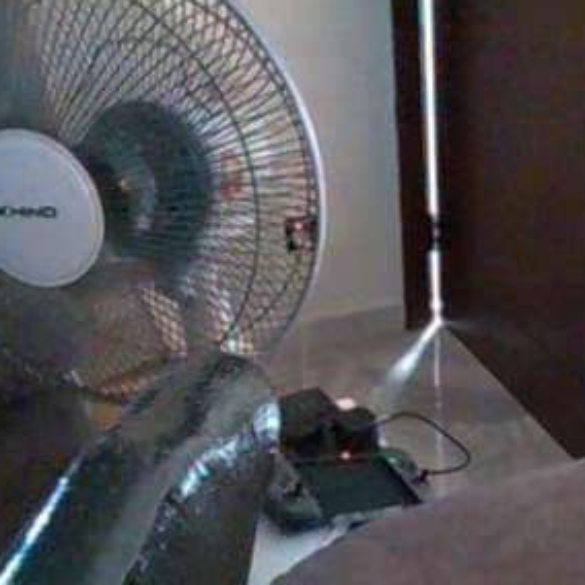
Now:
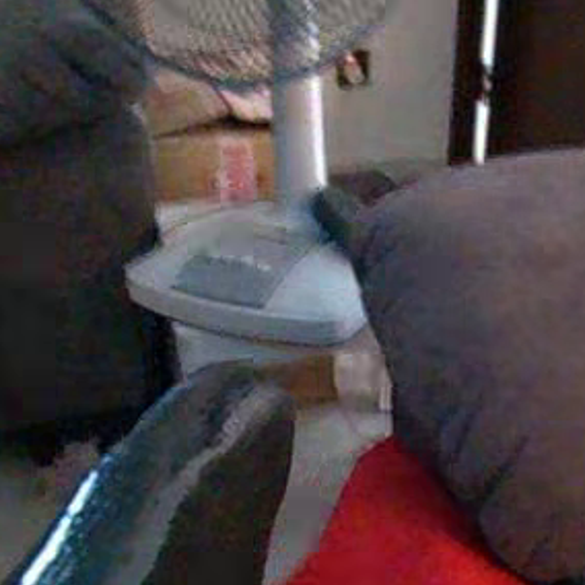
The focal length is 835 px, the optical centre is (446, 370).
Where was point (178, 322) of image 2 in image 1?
out of view
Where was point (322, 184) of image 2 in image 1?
hidden
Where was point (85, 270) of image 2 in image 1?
hidden
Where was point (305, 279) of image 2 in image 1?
hidden
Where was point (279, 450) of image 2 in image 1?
on the gripper
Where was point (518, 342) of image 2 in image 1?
out of view
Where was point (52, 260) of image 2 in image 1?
out of view
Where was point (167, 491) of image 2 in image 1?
on the gripper
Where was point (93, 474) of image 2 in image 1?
on the gripper
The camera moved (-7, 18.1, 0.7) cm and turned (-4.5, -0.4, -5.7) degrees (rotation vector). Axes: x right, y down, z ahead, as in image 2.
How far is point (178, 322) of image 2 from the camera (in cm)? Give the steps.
Same point in image 1: out of view, so can't triangulate
Depth by eye ≈ 77.5 cm
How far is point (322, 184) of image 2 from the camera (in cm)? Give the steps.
Same point in image 1: hidden, so can't triangulate
Depth by eye ≈ 84.7 cm
